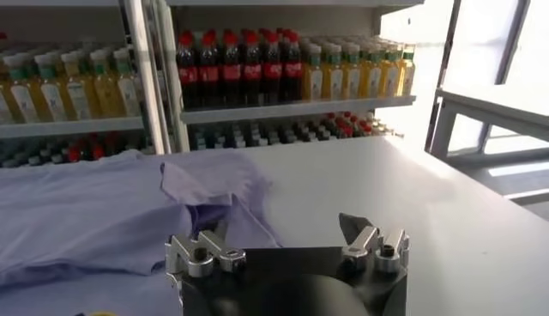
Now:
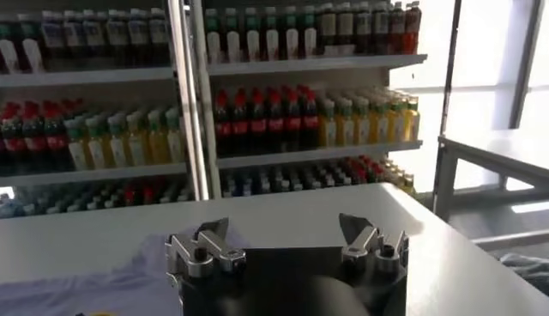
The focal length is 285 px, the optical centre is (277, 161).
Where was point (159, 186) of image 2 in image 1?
[111, 145]
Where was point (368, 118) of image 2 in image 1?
[358, 68]
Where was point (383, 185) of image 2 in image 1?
[388, 138]
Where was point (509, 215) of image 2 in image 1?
[487, 179]
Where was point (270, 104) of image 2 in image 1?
[246, 46]
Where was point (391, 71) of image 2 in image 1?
[383, 17]
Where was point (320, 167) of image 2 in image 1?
[302, 125]
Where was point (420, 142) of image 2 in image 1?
[413, 97]
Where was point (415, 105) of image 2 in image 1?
[411, 54]
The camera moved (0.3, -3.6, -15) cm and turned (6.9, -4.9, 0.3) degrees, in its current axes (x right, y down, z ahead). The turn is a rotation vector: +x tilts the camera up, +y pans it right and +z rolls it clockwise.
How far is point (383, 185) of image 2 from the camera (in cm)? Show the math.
In image 1: (388, 138)
Lens distortion: small
Corrected for the turn = (388, 138) rotated by (-6.9, 4.9, -0.3) degrees = (417, 172)
Parallax in x = 417 − 383 = 34 px
Pixels from centre = 417 − 277 = 140 px
Depth = (focal length × move right − pixels from centre × move ahead) ÷ parallax = (285 × 0.3 − 140 × (-15)) ÷ 34 = (85.5 − (-2100)) ÷ 34 = 2185.5 ÷ 34 = 64.3 cm
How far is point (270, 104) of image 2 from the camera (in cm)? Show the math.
In image 1: (246, 46)
Lens distortion: small
Corrected for the turn = (246, 46) rotated by (-6.9, 4.9, -0.3) degrees = (271, 85)
Parallax in y = 85 − 104 = -19 px
Pixels from centre = 85 − 161 = -76 px
Depth = (focal length × move down − pixels from centre × move ahead) ÷ parallax = (285 × (-3.6) − (-76) × (-15)) ÷ (-19) = (-1026 − 1140) ÷ (-19) = -2166 ÷ (-19) = 114.0 cm
